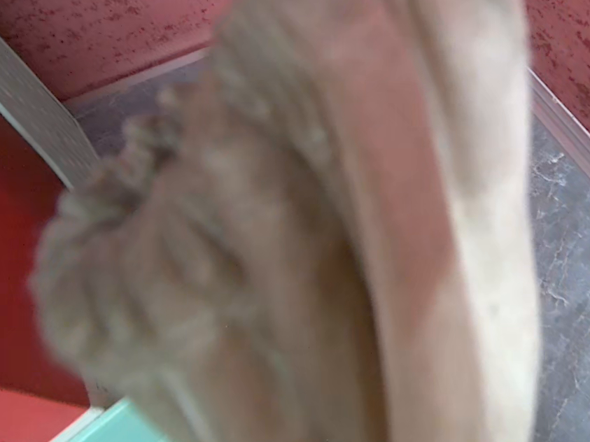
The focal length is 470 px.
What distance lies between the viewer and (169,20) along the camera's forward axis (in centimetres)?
45.0

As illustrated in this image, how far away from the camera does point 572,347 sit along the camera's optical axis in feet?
0.926

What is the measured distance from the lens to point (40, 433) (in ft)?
0.786

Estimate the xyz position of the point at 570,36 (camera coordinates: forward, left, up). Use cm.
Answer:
(36.0, -24.3, 15.3)

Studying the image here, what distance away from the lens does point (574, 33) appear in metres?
0.354

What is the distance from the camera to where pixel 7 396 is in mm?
219

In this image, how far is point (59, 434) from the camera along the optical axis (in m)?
0.245

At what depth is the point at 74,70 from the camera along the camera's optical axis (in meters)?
0.461

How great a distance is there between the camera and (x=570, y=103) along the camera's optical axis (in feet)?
1.313

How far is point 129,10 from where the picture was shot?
433mm

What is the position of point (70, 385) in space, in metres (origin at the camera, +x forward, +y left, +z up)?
(0.247, 0.091, -0.063)

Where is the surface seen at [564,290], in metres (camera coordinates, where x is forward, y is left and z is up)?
(0.297, -0.184, -0.047)
